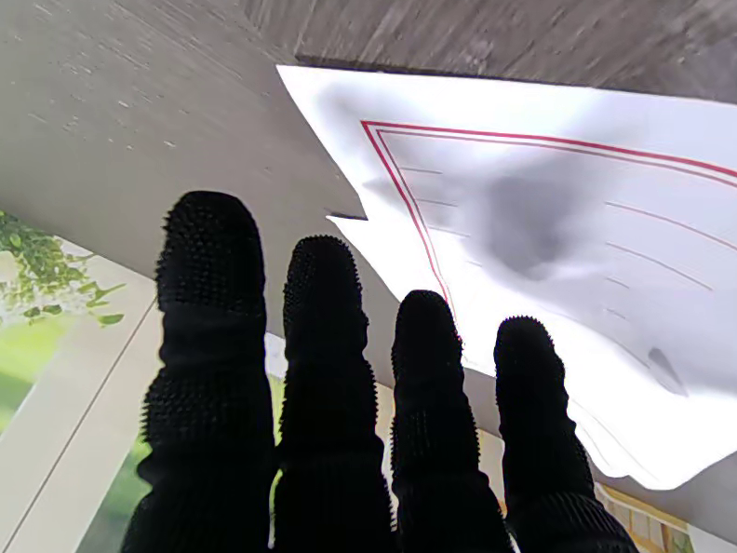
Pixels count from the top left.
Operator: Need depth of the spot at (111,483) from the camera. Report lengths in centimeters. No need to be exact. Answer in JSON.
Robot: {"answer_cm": 43}
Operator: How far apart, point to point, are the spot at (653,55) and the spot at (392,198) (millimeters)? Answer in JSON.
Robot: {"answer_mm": 84}
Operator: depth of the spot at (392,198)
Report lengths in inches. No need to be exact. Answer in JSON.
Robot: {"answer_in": 6}
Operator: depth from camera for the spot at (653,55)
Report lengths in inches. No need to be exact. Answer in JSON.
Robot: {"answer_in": 3}
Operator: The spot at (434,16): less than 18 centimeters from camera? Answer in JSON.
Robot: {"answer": true}
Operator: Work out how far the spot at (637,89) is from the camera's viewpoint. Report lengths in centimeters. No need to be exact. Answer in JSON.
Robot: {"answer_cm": 8}
